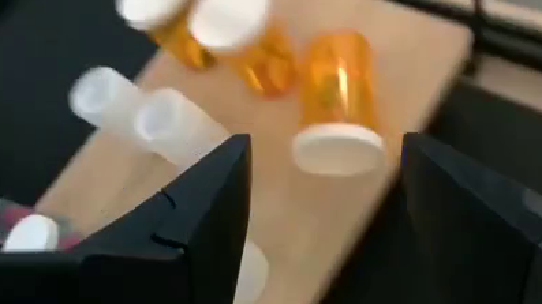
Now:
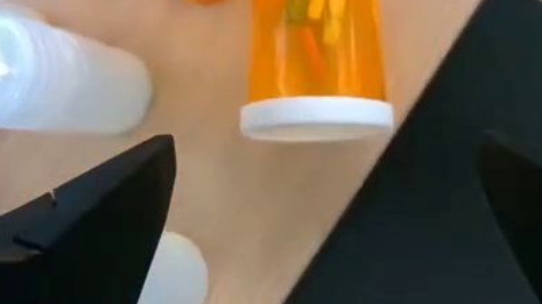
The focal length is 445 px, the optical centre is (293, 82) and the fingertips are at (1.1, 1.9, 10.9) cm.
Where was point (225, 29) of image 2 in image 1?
[284, 114]
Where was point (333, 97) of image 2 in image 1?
[345, 124]
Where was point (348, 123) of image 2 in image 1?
[353, 138]
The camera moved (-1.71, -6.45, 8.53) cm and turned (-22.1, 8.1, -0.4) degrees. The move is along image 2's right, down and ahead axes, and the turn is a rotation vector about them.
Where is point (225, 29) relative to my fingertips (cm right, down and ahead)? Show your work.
In image 1: (284, 114)
Lens distortion: small
With the camera's turn undone = (284, 114) rotated by (22.1, -8.1, 0.4) degrees = (218, -64)
Shift in y = -64 - 29 = -93 px
Pixels from centre = -64 - 82 = -146 px
Depth = (focal length * move down - pixels from centre * move ahead) / shift = (445 * (-6.45) - (-146) * 8.53) / (-93) = (-2870.25 - (-1245.38)) / (-93) = -1624.87 / (-93) = 17.5 cm
Right of the camera = (x - centre x) * depth / focal length = (225 - 293) * 17.5 / 445 = -2.7 cm
Down from the camera = (y - centre y) * depth / focal length = (29 - 82) * 17.5 / 445 = -2.1 cm
Offset = (right, down, depth) - fingertips = (-2.7, -2.1, 17.5) - (1.1, 1.9, 10.9) = (-3.8, -4.0, 6.6) cm
Would the fingertips close on that exact spot? no
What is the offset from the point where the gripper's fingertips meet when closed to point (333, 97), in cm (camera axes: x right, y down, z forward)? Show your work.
In image 1: (345, 124)
Lens distortion: small
With the camera's turn undone = (345, 124) rotated by (22.1, -8.1, 0.4) degrees = (282, -51)
Shift in y = -51 - 97 = -148 px
Pixels from centre = -51 - 82 = -133 px
Depth = (focal length * move down - pixels from centre * move ahead) / shift = (445 * (-6.45) - (-133) * 8.53) / (-148) = (-2870.25 - (-1134.49)) / (-148) = -1735.76 / (-148) = 11.7 cm
Right of the camera = (x - centre x) * depth / focal length = (333 - 293) * 11.7 / 445 = 1.1 cm
Down from the camera = (y - centre y) * depth / focal length = (97 - 82) * 11.7 / 445 = 0.4 cm
Offset = (right, down, depth) - fingertips = (1.1, 0.4, 11.7) - (1.1, 1.9, 10.9) = (0.0, -1.5, 0.8) cm
Would the fingertips close on that exact spot? maybe
